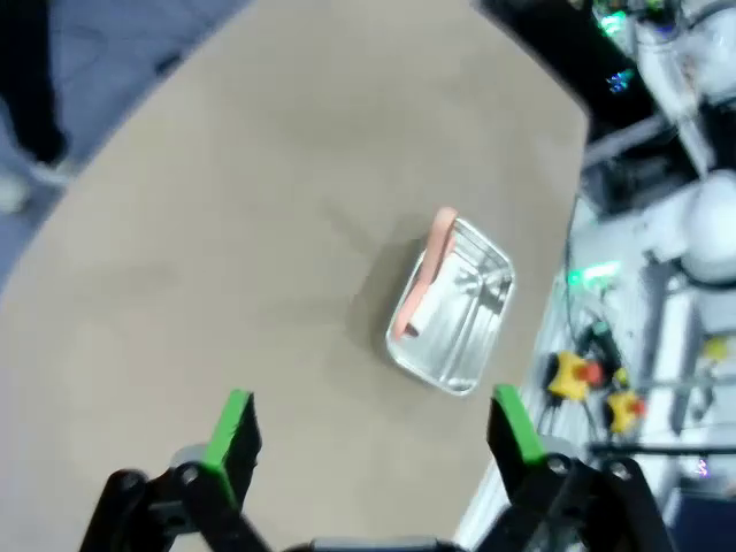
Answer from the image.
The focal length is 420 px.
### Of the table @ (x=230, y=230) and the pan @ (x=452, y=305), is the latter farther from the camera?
yes

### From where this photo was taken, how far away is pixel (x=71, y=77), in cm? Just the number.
103.2

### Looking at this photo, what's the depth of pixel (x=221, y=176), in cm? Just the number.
41.7

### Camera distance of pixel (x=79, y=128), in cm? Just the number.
103.3

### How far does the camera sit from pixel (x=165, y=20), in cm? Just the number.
120.2

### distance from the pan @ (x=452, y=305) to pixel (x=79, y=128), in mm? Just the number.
1246

